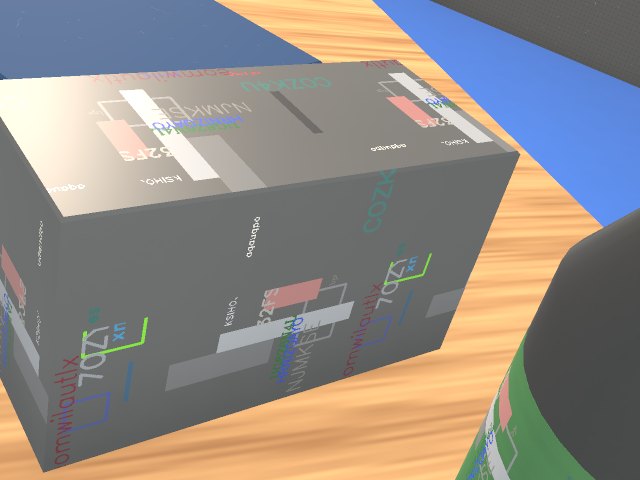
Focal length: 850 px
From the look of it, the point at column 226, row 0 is 51.1 cm from the camera.
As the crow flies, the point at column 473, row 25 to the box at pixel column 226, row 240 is 288.2 cm.
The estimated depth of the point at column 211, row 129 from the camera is 21.4 cm.
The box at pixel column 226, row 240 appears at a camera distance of 19.9 cm.
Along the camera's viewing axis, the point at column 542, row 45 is 290.5 cm out.
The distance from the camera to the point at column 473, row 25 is 293.2 cm.
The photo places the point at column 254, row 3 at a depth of 51.8 cm.
